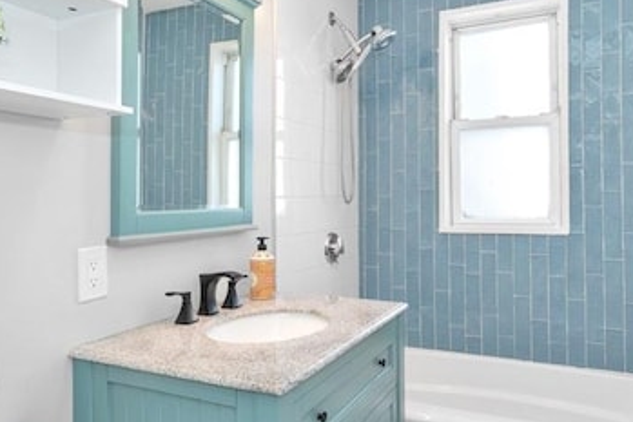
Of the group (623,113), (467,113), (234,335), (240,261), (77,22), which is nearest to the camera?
(77,22)

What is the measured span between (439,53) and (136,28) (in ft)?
5.86

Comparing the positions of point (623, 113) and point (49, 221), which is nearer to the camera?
point (49, 221)

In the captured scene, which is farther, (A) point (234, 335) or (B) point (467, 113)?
(B) point (467, 113)

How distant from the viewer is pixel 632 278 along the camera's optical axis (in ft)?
7.67

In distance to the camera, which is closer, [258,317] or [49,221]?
[49,221]

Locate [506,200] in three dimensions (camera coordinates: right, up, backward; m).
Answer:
(1.02, 0.06, -2.66)

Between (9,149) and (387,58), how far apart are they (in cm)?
213

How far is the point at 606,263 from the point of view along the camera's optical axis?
7.82ft

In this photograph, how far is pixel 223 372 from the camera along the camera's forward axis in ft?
3.56

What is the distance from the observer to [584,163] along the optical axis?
2416 mm

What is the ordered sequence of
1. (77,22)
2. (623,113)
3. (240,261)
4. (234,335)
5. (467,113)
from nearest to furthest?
(77,22) < (234,335) < (240,261) < (623,113) < (467,113)

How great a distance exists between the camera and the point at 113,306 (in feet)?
4.59

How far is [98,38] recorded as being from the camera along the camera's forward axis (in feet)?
3.80

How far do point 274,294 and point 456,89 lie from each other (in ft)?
5.29

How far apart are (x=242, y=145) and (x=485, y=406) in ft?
5.83

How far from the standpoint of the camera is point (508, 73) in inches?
104

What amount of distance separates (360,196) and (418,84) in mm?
711

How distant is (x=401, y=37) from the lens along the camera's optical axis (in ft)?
9.17

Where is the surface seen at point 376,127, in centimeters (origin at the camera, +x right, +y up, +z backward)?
(35, 48, -288)

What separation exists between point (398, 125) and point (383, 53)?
1.40 ft

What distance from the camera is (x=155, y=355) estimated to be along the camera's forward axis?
120cm

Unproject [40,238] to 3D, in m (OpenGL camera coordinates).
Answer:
(-0.64, -0.06, -1.22)
